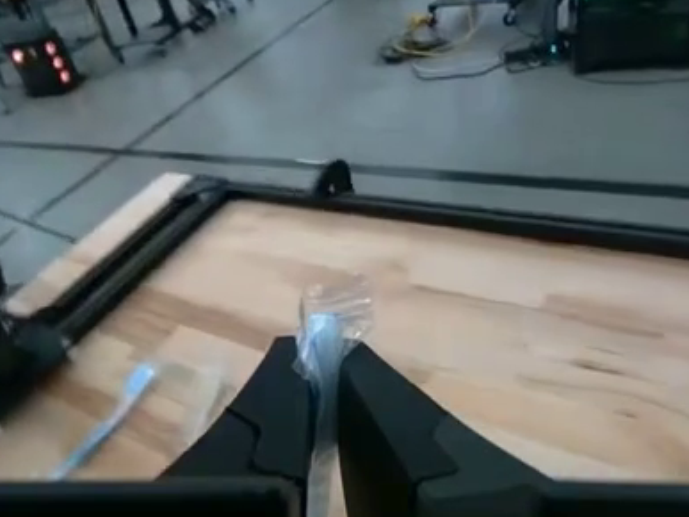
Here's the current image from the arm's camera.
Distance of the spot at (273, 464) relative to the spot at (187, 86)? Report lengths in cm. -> I'd say 441.0 cm.
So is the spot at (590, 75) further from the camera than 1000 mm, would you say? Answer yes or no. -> yes
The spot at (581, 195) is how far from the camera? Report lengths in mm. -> I'd estimate 2145 mm.
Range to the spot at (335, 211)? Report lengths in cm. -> Close to 71.9 cm.
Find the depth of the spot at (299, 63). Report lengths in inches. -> Depth: 156.5 in.
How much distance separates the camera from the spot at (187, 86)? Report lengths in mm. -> Its depth is about 4122 mm.
